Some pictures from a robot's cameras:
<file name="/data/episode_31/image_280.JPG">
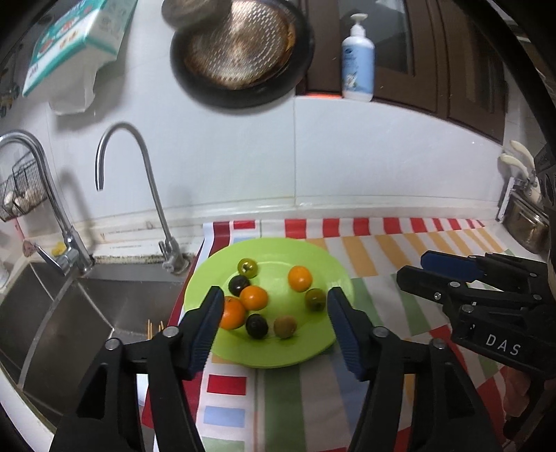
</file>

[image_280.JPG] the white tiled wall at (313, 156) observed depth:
14.0 inches
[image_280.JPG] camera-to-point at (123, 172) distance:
13.4 inches
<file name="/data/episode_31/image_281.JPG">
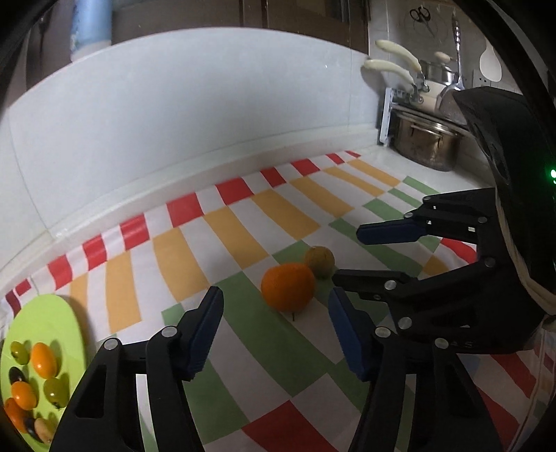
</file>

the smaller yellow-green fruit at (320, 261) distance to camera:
6.9 inches
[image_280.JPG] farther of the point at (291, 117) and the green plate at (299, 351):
The point at (291, 117)
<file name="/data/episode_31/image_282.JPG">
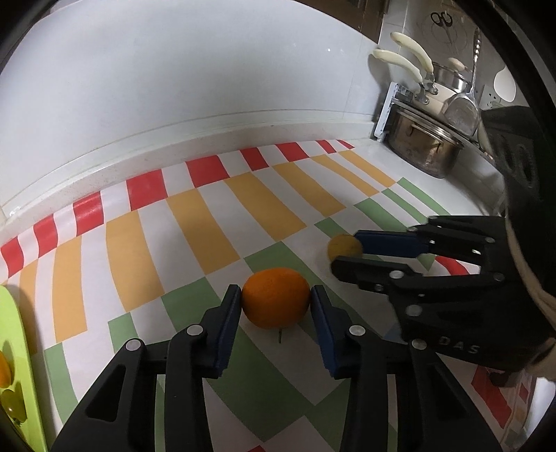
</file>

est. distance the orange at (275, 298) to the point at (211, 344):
1.7 inches
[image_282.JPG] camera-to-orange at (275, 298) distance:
4.1 inches
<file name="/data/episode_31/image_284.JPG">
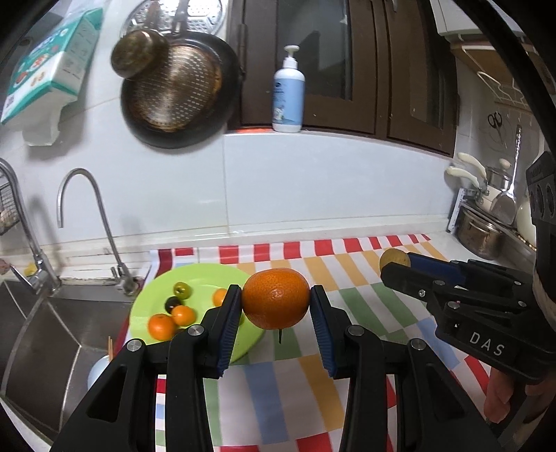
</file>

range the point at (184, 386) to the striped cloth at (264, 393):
8.1 inches
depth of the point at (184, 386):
1.9 inches
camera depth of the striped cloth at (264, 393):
7.9 inches
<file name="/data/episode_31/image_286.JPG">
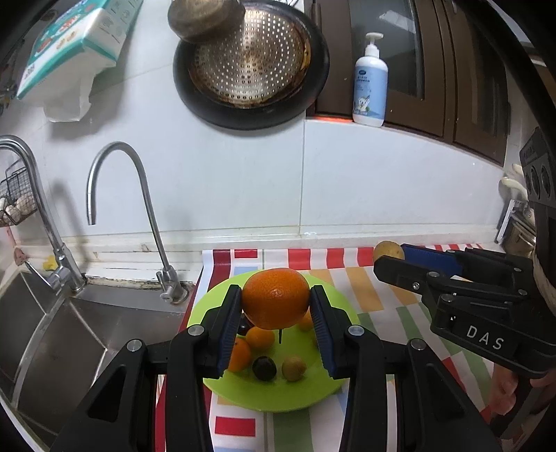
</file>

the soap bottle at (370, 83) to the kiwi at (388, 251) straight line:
12.0 inches
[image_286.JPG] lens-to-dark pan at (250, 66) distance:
8.2 inches
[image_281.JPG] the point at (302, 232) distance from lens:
9.1 inches
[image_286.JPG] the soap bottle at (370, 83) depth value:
10.4 inches
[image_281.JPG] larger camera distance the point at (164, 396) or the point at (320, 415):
The point at (320, 415)
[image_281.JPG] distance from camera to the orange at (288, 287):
5.6 inches
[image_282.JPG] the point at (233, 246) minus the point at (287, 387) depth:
2.7 inches
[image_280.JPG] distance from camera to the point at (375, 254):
13.5 inches
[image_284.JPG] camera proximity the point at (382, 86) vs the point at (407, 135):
The point at (382, 86)
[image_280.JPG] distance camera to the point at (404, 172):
14.7 inches
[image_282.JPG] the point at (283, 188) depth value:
9.4 inches
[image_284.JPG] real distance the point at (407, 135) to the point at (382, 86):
6.2 inches
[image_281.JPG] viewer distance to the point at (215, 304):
4.0 inches
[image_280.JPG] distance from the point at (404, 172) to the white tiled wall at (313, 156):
8.0 inches
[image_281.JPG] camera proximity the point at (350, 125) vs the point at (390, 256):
The point at (390, 256)
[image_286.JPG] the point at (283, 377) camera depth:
7.8 inches
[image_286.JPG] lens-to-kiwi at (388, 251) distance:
5.4 inches
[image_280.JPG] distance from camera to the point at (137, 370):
2.3 inches
